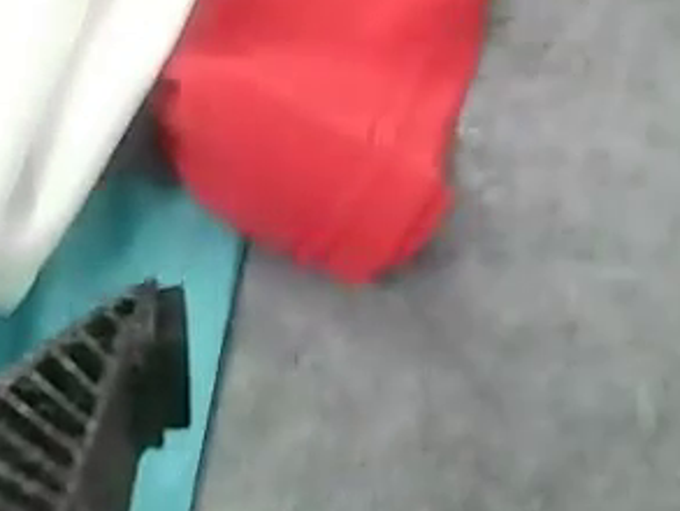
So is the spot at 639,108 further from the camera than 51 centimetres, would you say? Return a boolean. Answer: false
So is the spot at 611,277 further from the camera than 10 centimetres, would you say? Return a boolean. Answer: true
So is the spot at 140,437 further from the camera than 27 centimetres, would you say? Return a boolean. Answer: false
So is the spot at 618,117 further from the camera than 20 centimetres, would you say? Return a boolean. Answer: true
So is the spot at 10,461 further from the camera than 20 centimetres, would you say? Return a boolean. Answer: false
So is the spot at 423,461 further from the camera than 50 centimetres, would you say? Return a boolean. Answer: false
